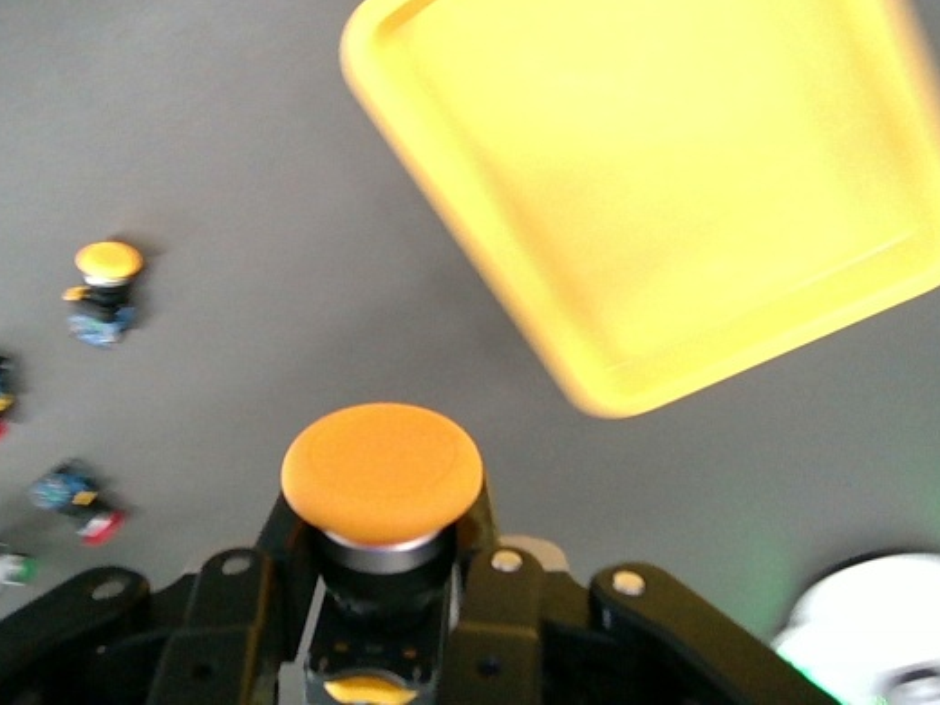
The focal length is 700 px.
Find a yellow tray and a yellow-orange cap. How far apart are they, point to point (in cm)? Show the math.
Yellow tray: at (653, 82), depth ≈ 41.6 cm
Yellow-orange cap: at (380, 474), depth ≈ 13.1 cm
Difference in the image plane ≈ 21.2 cm
Depth difference = 41.6 - 13.1 = 28.5 cm
Distance = sqrt(difference in the image plane^2 + depth difference^2) = sqrt(21.2^2 + 28.5^2) = 35.5 cm
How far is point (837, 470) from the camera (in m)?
0.529
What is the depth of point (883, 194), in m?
0.428
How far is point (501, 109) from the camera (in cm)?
43.5
